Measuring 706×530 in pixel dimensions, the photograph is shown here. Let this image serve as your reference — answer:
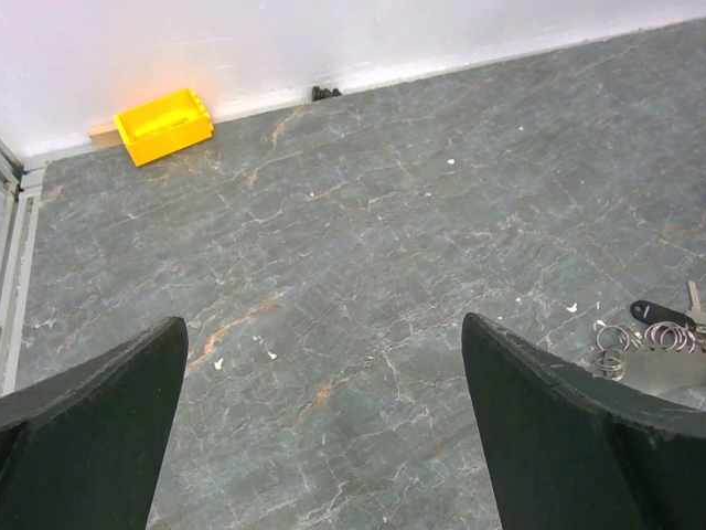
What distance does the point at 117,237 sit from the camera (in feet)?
1.620

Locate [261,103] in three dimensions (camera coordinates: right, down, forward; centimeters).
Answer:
(-11.8, -20.8, 60.8)

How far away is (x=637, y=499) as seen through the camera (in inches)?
2.68

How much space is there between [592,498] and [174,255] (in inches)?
18.09

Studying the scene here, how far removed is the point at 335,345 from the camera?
0.419 m

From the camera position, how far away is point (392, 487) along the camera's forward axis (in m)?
0.355

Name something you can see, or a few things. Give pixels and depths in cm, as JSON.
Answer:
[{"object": "black-headed key", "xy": [648, 311], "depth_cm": 42.4}]

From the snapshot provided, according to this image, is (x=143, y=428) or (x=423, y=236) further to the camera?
(x=423, y=236)

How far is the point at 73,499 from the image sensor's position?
0.265 feet

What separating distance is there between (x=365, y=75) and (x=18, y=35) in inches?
15.45

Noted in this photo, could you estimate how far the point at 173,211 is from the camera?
511 millimetres

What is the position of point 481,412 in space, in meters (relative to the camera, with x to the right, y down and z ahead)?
(0.036, 0.041, 0.134)

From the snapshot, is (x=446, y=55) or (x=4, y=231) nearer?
(x=4, y=231)

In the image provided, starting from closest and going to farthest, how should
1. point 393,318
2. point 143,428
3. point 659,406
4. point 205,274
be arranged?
point 659,406, point 143,428, point 393,318, point 205,274

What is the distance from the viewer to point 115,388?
97mm

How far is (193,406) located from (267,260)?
0.506ft

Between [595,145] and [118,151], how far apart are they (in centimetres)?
55.4

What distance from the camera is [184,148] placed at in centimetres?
56.3
